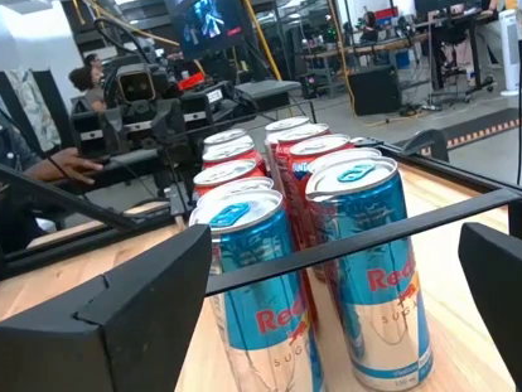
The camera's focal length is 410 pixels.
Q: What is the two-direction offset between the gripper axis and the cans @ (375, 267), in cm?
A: 2.8 to the right; 7.1 down
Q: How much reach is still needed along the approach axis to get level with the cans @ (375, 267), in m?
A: 0.090
